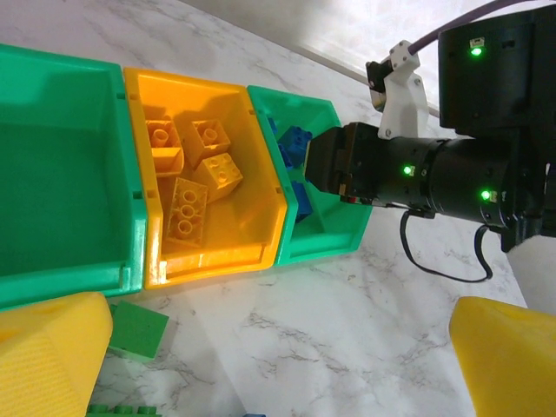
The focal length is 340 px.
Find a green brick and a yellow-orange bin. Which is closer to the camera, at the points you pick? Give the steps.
Green brick: pixel (137, 332), depth: about 24.2 cm
Yellow-orange bin: pixel (236, 228), depth: about 35.5 cm
Compare the depths: 24.2 < 35.5
Closer: green brick
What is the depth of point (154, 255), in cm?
24.8
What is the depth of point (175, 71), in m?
0.42
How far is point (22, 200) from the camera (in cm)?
26.7
